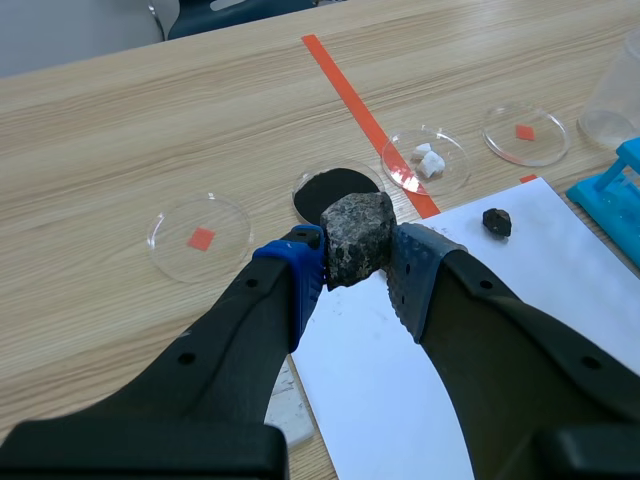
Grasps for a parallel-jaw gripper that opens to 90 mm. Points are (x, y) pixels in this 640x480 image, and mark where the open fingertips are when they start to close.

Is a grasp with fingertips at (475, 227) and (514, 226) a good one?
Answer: Yes

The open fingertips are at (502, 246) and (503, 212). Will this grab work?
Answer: Yes

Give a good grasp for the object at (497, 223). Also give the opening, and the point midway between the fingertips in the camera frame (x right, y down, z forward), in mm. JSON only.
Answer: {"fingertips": [[469, 213], [520, 241]], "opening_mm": 48, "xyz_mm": [150, -18, 345]}

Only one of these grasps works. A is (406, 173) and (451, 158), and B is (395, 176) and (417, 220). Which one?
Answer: A

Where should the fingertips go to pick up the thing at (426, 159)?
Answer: [[402, 138], [453, 189]]

